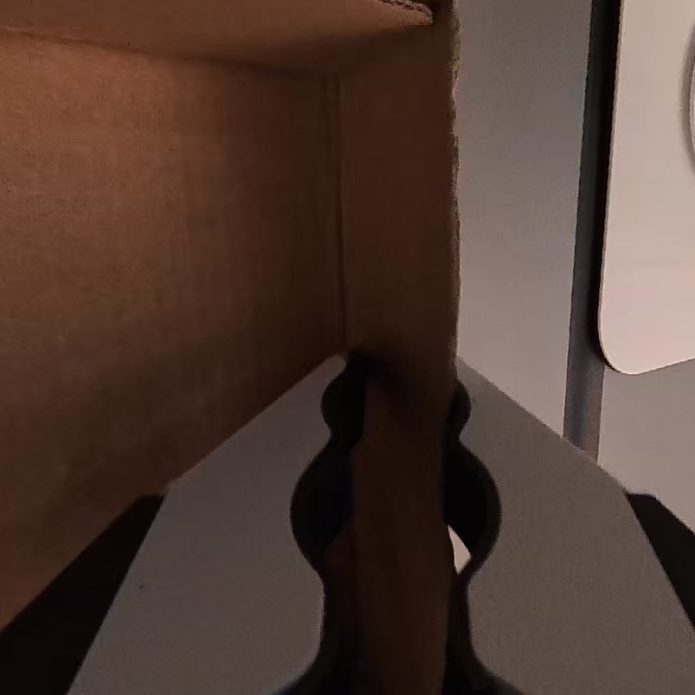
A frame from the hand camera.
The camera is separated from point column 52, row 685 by 0.070 m.
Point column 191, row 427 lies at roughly 0.141 m from the camera.
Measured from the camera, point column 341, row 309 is 0.154 m away.
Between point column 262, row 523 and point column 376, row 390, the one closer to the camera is point column 262, row 523.
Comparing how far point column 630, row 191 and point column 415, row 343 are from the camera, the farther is point column 630, row 191.
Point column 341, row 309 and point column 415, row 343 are 0.031 m apart.
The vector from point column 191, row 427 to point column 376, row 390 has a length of 0.038 m.
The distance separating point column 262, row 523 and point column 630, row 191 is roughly 0.229 m.
